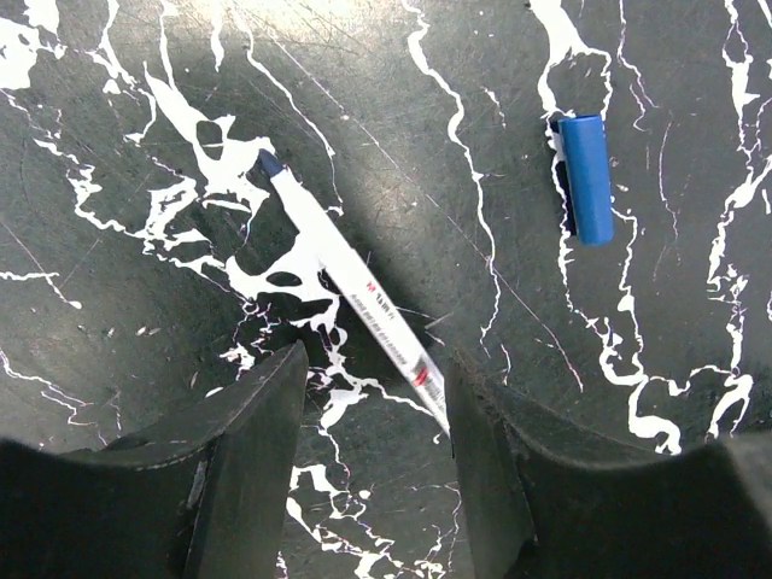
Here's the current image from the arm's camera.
Question: How far forward of the tool tip is the white pen, along the tool axis? Tell me briefly.
Answer: Estimated 0.011 meters.

Question: Which way, and how far, should the hand shift sideways to be centered on the white pen? Tell me briefly.
Answer: 0.004 meters to the left, more or less.

